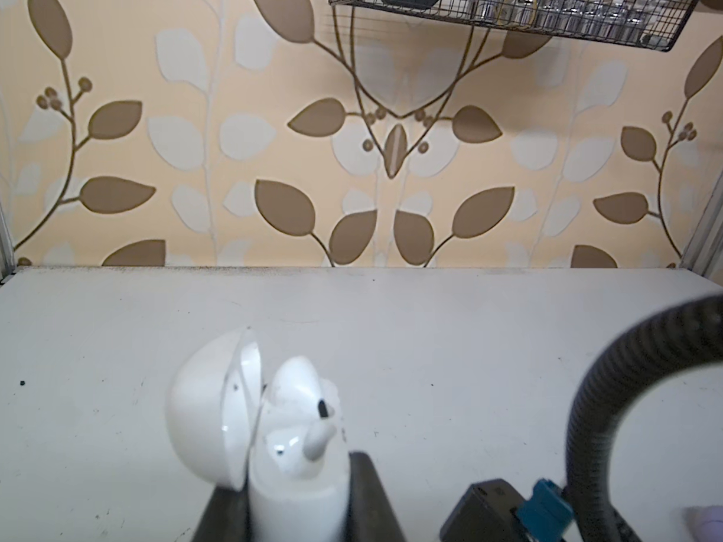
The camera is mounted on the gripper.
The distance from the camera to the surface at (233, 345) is 91 millimetres.
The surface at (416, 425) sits 379 millimetres from the camera.
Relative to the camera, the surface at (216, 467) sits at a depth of 75 millimetres.
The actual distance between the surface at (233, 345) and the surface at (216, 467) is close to 25 millimetres.
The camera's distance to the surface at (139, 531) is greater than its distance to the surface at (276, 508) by 180 millimetres.
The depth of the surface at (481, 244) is 727 millimetres.
